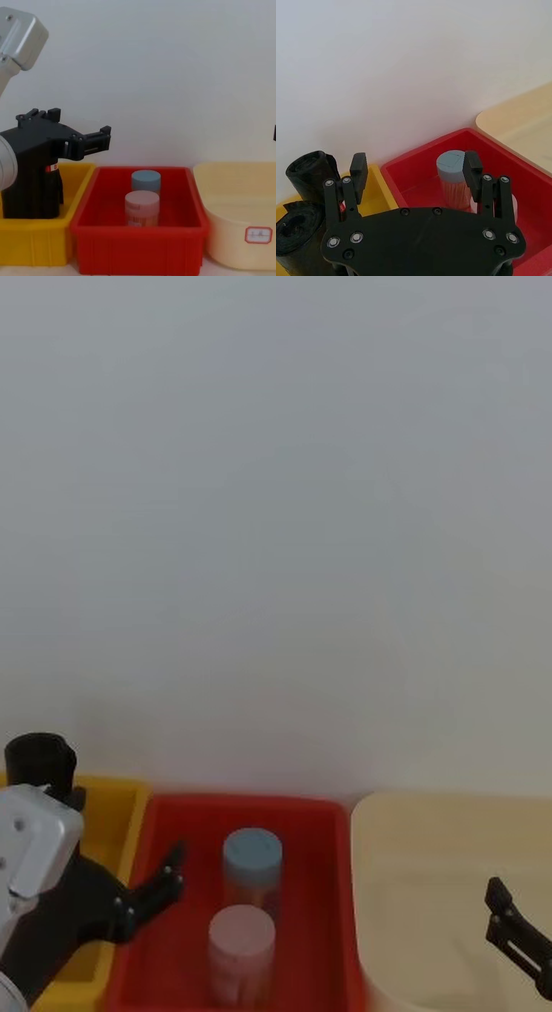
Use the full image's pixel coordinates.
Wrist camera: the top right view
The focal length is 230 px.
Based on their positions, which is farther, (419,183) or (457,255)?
(419,183)

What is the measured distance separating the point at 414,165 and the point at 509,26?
0.974ft

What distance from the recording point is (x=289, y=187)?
1.155ft

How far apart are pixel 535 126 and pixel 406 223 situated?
1.623 feet

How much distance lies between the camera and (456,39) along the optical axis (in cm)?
37.1

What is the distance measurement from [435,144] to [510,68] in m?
0.209

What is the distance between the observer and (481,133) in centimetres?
40.5

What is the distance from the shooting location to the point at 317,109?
1.022ft

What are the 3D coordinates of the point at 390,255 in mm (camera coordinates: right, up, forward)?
(-10, -51, 97)

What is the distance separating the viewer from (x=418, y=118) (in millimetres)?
396

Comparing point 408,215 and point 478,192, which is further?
point 478,192

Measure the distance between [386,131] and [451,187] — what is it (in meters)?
0.136

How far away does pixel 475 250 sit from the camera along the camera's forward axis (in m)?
0.099

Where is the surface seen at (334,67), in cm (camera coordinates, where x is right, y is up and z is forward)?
(-10.7, 9.6, 30.4)

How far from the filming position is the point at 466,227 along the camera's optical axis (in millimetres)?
109

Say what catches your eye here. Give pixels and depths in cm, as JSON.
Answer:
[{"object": "garbage bag", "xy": [293, 232], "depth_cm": 17.4}, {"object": "yellow bin", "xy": [378, 183], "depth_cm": 35.0}]

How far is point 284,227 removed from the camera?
180mm
